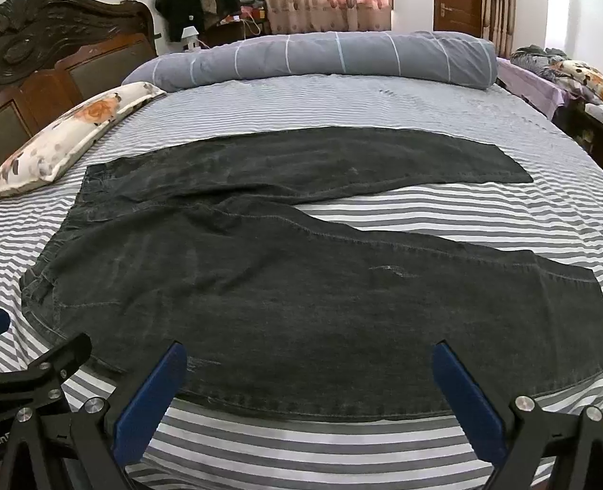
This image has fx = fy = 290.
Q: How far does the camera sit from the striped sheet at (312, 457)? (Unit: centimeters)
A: 17 cm
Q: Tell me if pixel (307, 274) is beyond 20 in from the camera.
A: No
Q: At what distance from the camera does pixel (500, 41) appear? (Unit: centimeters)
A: 211 cm
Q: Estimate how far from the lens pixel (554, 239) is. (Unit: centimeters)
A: 28 cm
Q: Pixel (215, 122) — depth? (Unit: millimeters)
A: 598 mm
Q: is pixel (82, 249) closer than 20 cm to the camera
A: No
